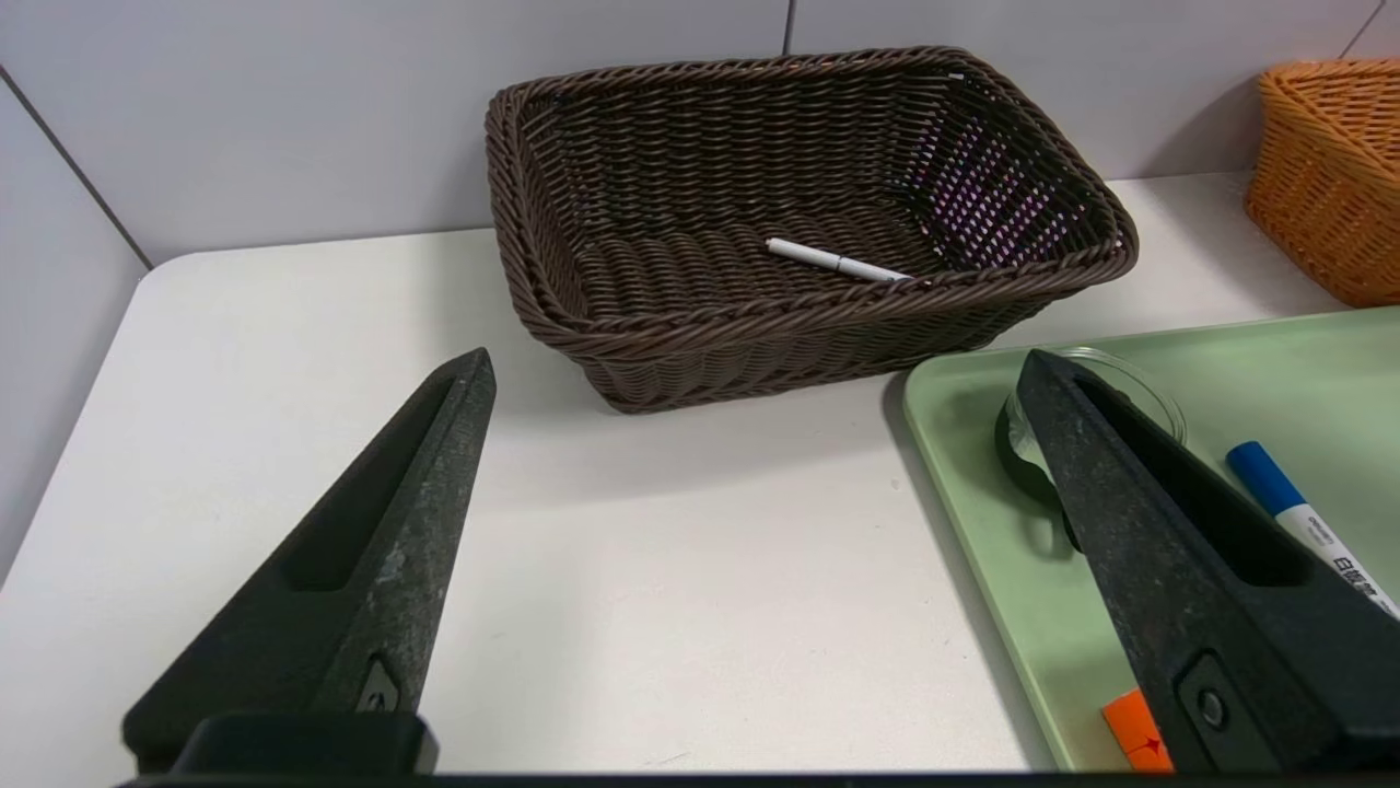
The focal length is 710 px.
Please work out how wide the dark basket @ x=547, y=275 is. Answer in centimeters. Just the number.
19.3
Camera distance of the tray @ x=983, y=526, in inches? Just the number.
13.5
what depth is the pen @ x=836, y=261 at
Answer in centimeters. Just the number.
43.8
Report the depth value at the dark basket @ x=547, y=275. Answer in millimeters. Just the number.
324
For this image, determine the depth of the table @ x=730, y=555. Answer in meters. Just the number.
0.333
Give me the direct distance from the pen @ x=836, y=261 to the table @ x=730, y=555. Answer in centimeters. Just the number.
20.3
